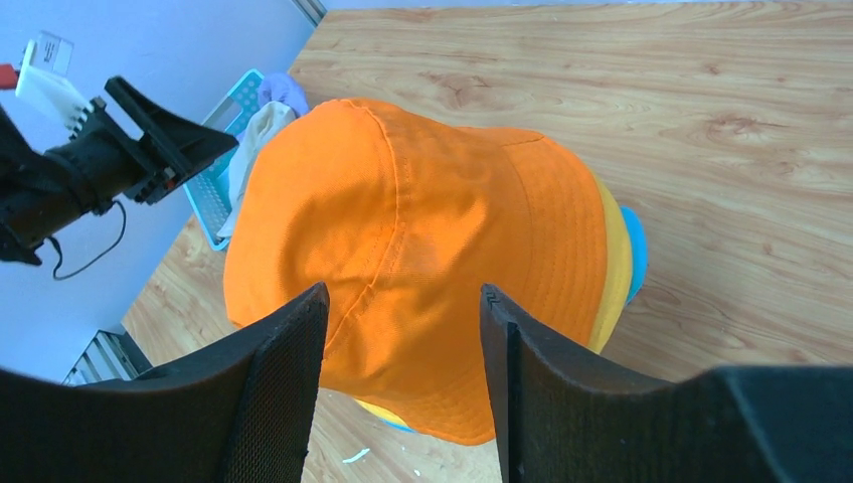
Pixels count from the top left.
How far is the orange hat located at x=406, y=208 from where the picture was taken? Round it. Write numbers in words.
Eight inches.
